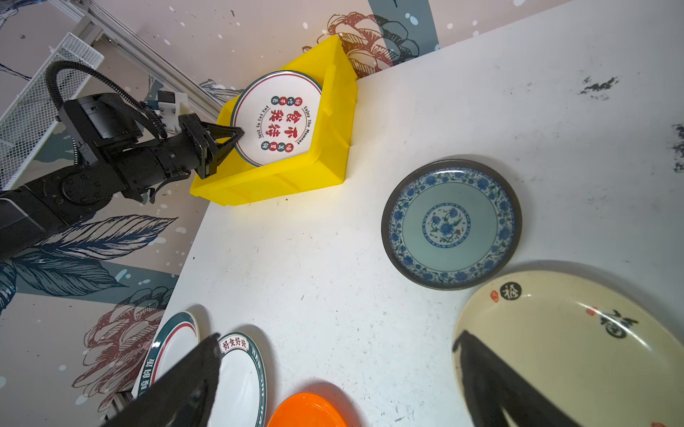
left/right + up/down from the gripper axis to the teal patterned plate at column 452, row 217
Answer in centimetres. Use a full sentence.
It's 13.7 centimetres right and 5.0 centimetres down in the gripper's frame.
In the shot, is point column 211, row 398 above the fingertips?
No.
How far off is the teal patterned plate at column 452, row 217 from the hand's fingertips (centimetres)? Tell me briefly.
It measures 24.1 centimetres.
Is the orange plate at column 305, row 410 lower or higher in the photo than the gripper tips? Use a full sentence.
The orange plate at column 305, row 410 is lower in the photo.
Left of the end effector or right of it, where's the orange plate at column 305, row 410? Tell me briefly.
Left, I think.
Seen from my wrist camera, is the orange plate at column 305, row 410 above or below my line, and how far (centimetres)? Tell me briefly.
Looks like 24.5 centimetres down.
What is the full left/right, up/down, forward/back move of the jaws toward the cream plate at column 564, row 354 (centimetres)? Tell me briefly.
About 18.7 centimetres right, 10.3 centimetres down and 6.3 centimetres forward.
